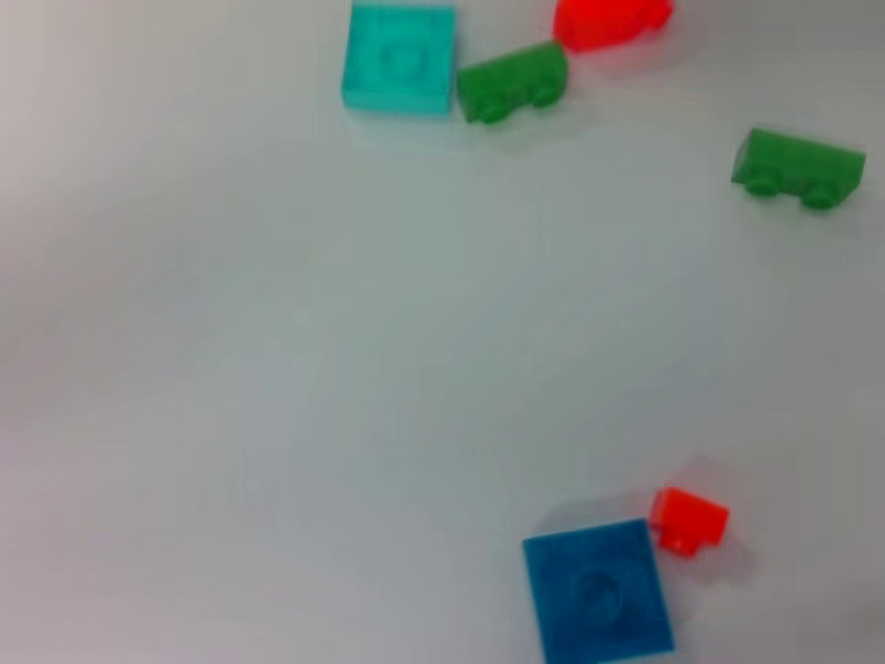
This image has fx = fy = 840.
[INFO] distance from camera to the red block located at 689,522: 209mm
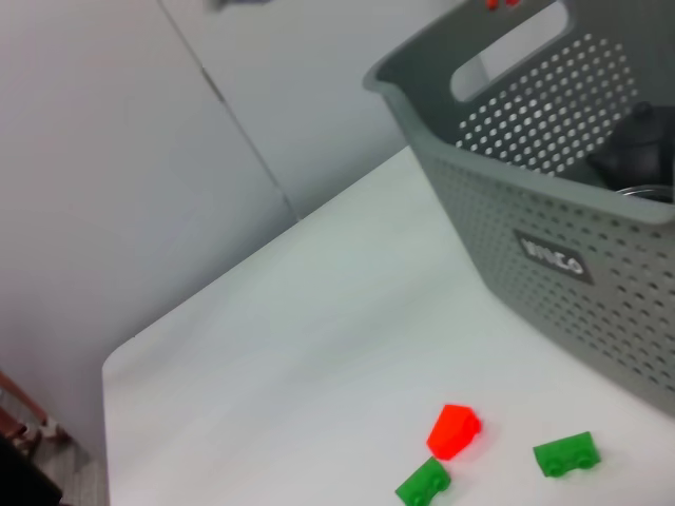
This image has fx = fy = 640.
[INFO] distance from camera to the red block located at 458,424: 395mm
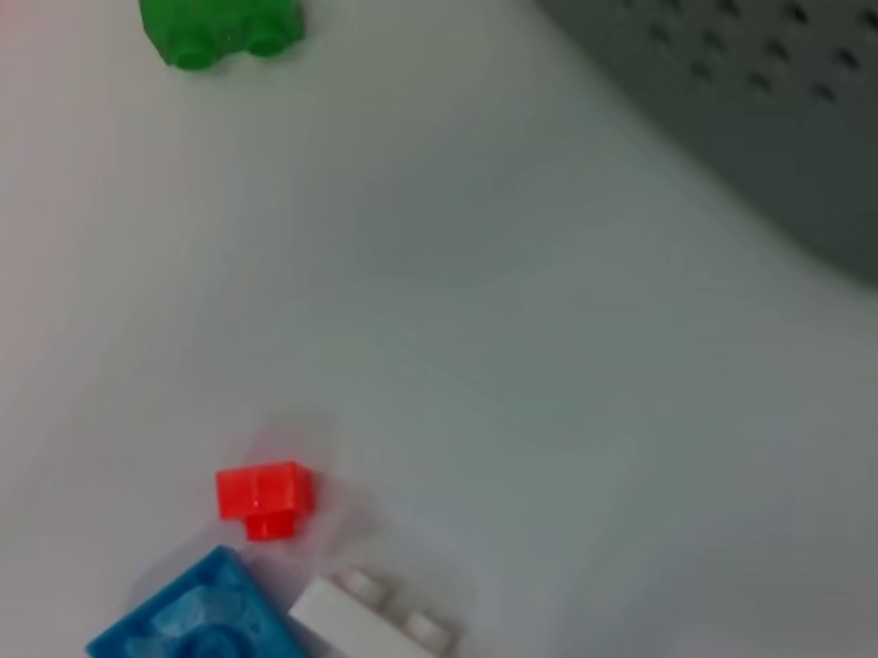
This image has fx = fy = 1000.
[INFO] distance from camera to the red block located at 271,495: 195mm
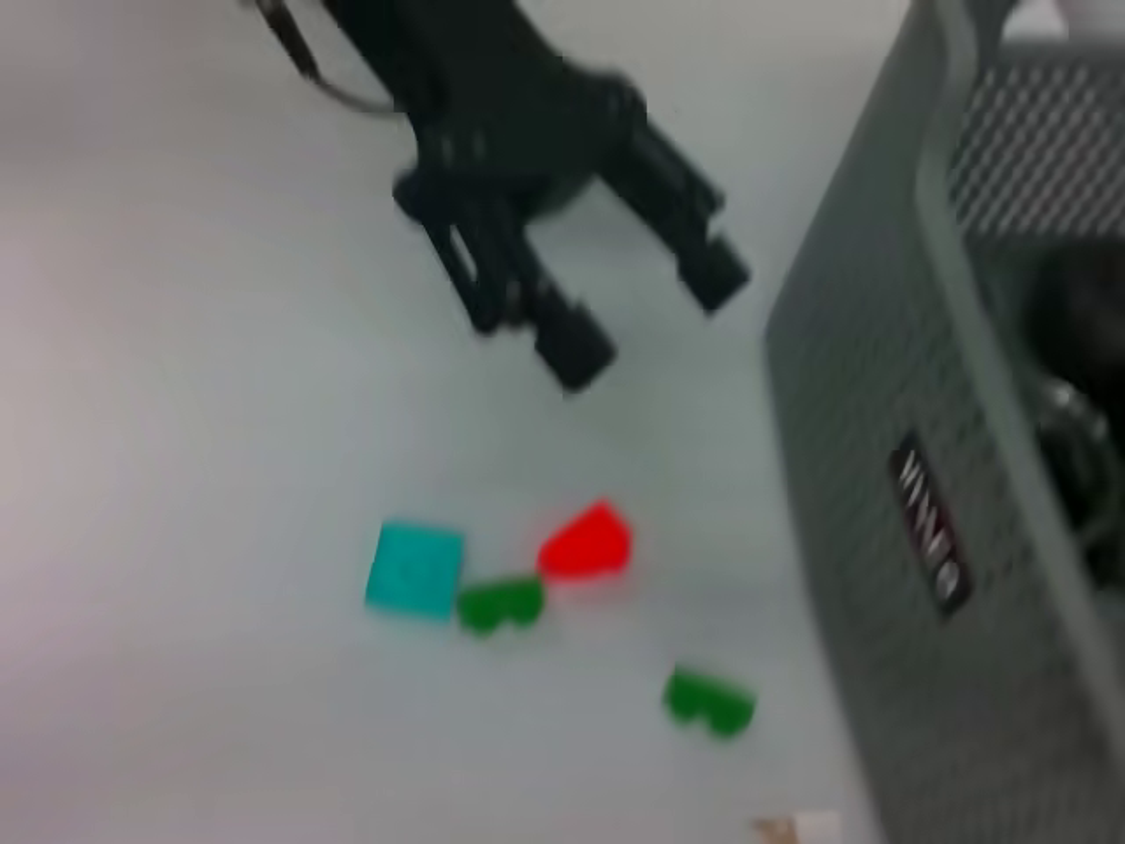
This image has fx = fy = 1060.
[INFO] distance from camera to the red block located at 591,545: 409mm
